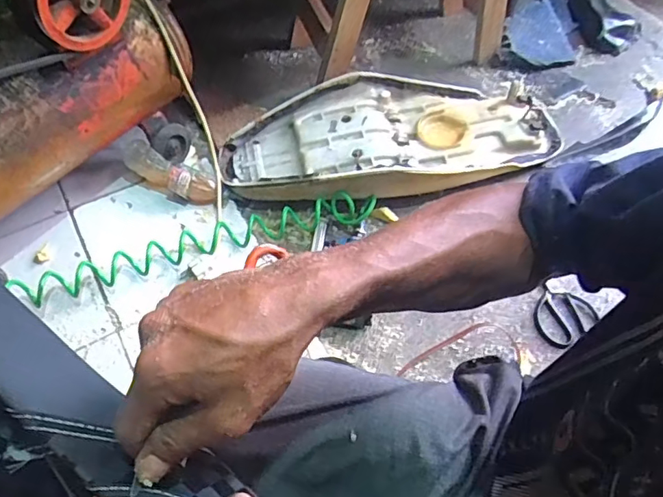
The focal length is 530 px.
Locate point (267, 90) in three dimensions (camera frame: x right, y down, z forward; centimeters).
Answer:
(-14.6, -36.1, 120.3)

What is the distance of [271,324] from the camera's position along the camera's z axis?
0.905 feet

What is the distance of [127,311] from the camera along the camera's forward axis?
2.909ft

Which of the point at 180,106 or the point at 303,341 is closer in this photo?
the point at 303,341

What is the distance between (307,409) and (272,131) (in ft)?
2.394

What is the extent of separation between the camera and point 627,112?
1.122m

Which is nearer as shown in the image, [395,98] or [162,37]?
[162,37]

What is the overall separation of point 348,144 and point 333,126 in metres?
0.052

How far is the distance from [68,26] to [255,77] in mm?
521

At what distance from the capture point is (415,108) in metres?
1.101

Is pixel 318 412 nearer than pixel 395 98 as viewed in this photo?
Yes

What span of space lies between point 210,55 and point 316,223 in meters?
0.638

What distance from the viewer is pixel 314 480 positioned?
0.453 metres

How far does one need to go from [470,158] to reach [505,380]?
0.578 metres

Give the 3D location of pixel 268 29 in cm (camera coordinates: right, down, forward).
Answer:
(-19.9, -68.8, 165.6)

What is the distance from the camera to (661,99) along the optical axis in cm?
109.2

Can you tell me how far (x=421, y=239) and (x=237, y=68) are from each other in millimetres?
1179

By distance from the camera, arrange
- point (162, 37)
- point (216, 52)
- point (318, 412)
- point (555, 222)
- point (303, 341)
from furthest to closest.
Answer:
point (216, 52)
point (162, 37)
point (318, 412)
point (555, 222)
point (303, 341)

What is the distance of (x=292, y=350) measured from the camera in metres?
0.280

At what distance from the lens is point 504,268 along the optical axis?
0.369m

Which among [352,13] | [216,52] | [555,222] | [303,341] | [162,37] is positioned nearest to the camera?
[303,341]

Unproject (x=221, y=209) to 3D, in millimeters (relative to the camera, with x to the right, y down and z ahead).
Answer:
(-211, -74, 1006)

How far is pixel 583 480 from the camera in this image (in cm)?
36.5
